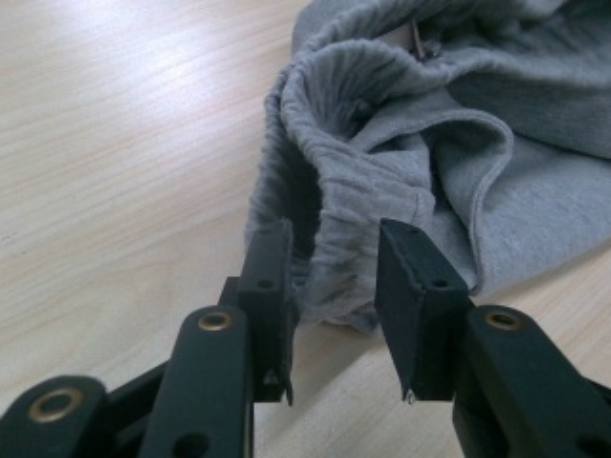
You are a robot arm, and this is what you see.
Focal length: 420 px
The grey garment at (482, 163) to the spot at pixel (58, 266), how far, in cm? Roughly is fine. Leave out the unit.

17

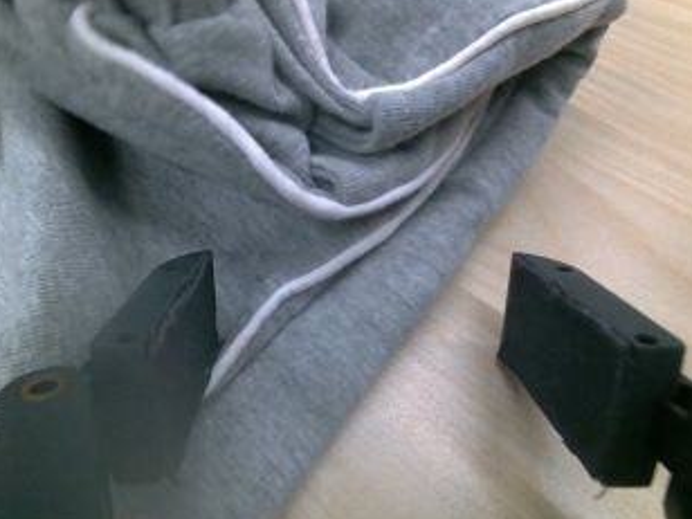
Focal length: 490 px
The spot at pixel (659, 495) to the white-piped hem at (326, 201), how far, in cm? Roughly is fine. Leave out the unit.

8

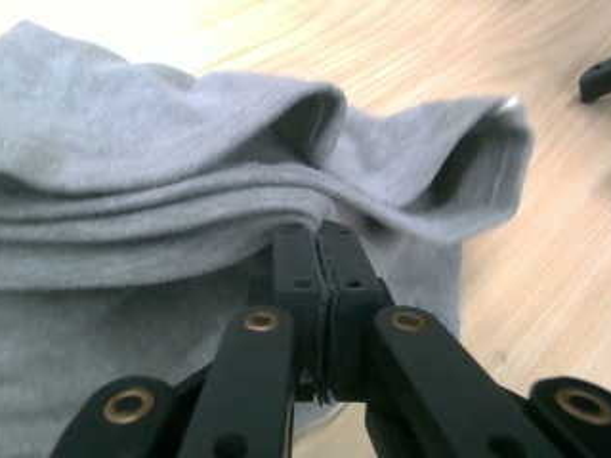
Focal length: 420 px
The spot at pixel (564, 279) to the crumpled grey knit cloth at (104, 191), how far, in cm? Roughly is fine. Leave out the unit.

22

